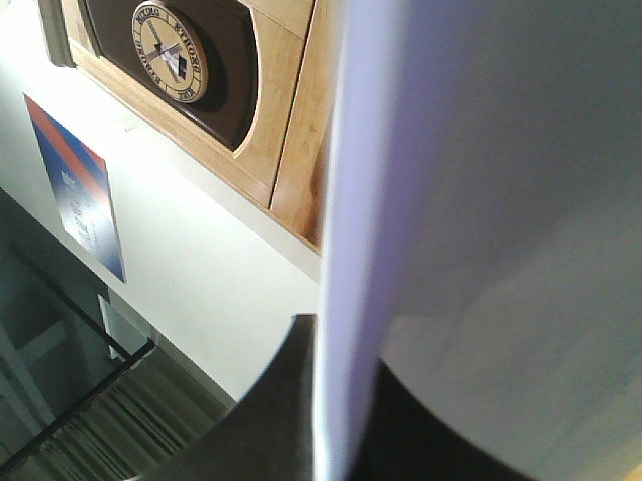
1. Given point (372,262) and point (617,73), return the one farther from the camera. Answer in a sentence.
Between point (372,262) and point (617,73), the object deeper in the scene is point (617,73).
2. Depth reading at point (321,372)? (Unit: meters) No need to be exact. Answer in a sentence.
Seen from the camera, point (321,372) lies at a depth of 0.10m.
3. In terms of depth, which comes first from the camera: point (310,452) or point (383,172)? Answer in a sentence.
Depth-wise, of point (310,452) and point (383,172), the nearer is point (310,452).
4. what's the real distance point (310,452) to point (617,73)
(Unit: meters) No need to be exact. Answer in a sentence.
Point (617,73) lies at a distance from point (310,452) of about 0.24m.
